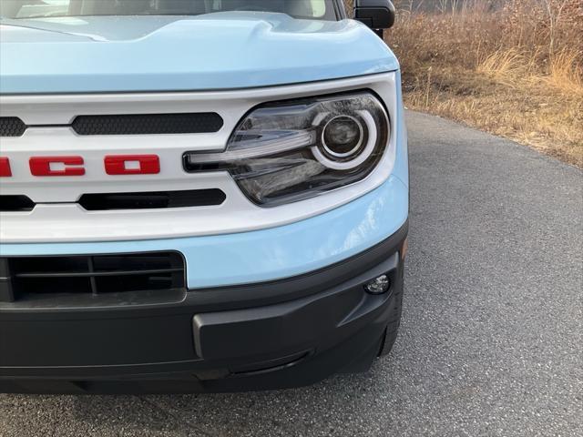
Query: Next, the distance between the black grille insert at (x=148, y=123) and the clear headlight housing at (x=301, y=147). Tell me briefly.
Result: I get 0.3 m.
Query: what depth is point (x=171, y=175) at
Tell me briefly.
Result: It's about 1.3 m away.
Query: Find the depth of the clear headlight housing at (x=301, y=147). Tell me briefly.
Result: Close to 1.4 m.
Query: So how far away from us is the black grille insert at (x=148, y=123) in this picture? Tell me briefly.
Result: It's roughly 1.3 m from the lens.
